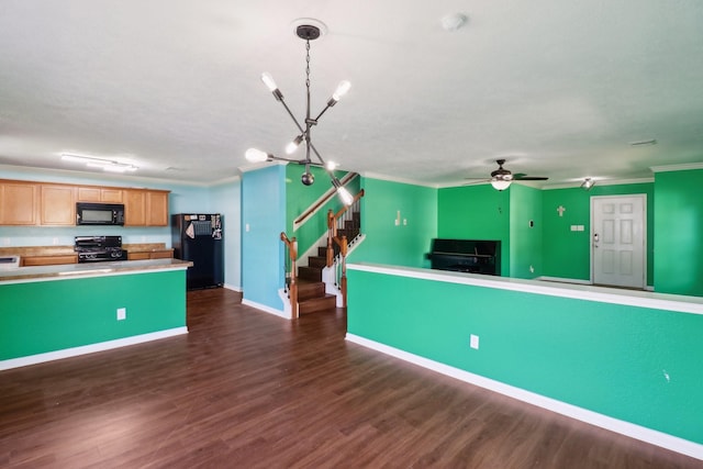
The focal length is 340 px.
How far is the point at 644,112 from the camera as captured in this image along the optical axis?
9.48ft

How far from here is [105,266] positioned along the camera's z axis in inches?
159

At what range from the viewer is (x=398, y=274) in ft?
11.9

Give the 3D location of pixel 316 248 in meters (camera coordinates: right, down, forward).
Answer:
(-0.73, 0.30, 7.06)

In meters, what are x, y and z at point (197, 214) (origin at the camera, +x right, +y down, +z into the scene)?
(-3.19, -0.41, 6.96)

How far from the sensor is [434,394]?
282 cm

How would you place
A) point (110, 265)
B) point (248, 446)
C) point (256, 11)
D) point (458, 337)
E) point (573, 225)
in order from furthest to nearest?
point (573, 225)
point (110, 265)
point (458, 337)
point (248, 446)
point (256, 11)

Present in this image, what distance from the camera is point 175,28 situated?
5.52ft

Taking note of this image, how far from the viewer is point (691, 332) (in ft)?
6.90

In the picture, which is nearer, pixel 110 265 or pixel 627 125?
pixel 627 125

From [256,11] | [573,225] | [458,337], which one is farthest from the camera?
[573,225]

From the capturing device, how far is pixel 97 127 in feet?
11.0

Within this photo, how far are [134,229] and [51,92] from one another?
4894 mm

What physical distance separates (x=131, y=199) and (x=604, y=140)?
24.6 feet

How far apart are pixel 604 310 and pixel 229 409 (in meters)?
2.86

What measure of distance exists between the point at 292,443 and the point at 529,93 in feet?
9.75

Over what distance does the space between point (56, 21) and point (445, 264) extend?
22.9 ft

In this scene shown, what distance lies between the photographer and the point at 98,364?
342 centimetres

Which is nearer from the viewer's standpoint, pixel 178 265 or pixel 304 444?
pixel 304 444

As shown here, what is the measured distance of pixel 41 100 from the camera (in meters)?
2.60

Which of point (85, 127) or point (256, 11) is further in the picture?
point (85, 127)

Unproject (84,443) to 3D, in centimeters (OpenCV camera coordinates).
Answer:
(-173, 135, 217)

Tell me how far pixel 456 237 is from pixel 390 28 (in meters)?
6.60
